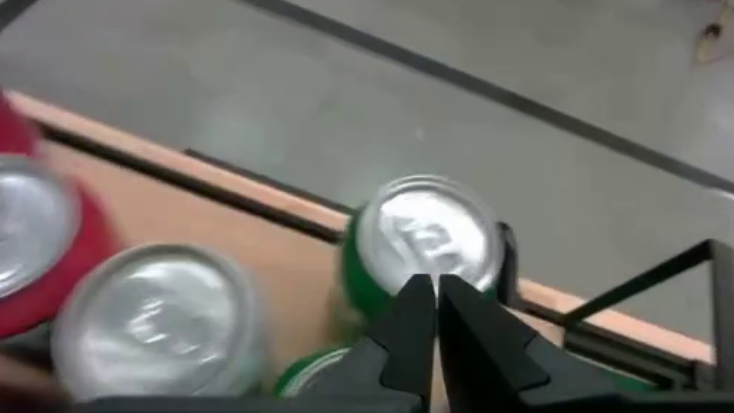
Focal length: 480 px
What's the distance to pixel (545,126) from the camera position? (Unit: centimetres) 155 cm
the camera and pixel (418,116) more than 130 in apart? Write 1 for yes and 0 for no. 0
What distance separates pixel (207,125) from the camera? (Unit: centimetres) 138 cm
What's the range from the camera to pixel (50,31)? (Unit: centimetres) 146 cm
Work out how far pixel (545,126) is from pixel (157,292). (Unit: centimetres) 157 cm
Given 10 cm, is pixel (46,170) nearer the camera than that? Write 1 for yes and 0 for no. 0
